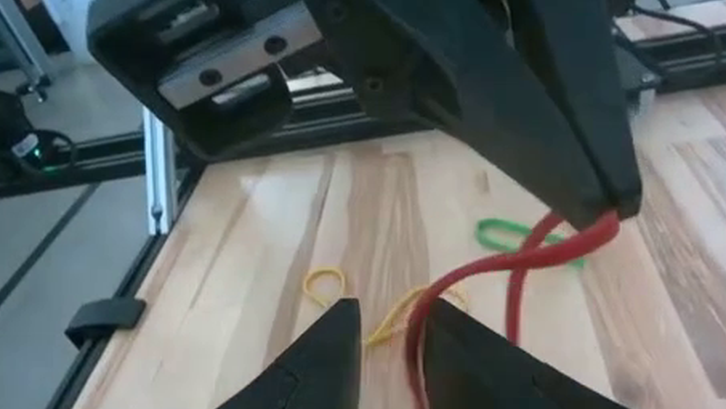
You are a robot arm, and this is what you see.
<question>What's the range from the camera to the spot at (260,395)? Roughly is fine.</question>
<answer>Approx. 0.06 metres</answer>
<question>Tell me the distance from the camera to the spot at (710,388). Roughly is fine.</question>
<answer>Approx. 0.25 metres</answer>
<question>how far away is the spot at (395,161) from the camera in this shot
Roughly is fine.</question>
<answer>Approx. 0.47 metres</answer>
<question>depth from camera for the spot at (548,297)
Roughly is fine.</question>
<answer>Approx. 0.31 metres</answer>
